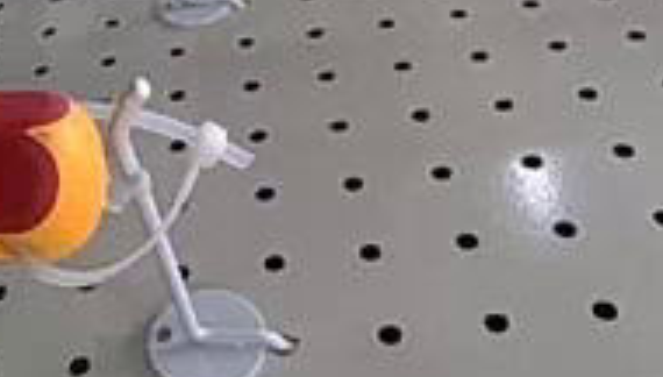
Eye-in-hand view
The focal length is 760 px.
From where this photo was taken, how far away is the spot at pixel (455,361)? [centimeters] around 21.7 cm
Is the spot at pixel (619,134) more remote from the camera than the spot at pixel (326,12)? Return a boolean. false
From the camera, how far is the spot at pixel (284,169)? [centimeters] around 26.9 cm
